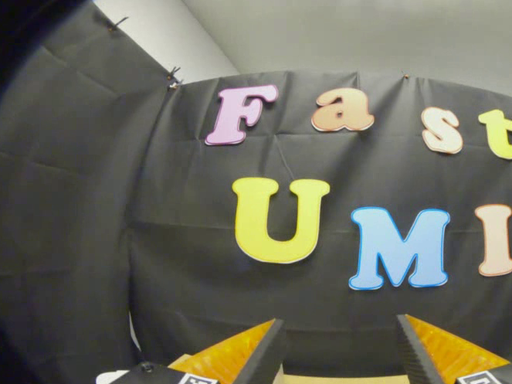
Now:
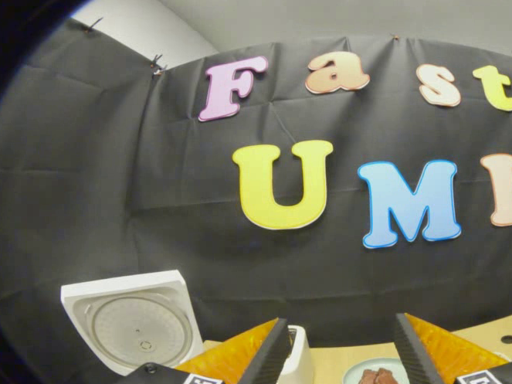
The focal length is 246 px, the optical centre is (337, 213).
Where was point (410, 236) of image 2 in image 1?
[396, 281]
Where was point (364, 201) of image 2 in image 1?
[354, 244]
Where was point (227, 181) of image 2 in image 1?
[225, 209]
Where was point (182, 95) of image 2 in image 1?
[193, 114]
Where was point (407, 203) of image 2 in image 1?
[396, 250]
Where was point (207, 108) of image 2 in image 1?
[214, 132]
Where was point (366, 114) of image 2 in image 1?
[366, 157]
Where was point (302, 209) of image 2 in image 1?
[293, 246]
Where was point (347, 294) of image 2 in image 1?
[327, 330]
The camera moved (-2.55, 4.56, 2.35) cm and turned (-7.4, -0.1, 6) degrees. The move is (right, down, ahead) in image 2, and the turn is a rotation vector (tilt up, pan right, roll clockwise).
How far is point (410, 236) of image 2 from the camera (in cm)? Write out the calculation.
Match in image 1: (396, 281)
Lens distortion: too large to triangulate
Estimated depth ≈ 79.5 cm
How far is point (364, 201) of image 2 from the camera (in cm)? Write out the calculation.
Match in image 1: (354, 244)
Lens distortion: small
With the camera's turn undone = (354, 244) rotated by (7.4, 0.1, -6) degrees = (356, 210)
Shift in y = 210 - 201 = 9 px, too small to triangulate
Estimated depth ≈ 81.3 cm
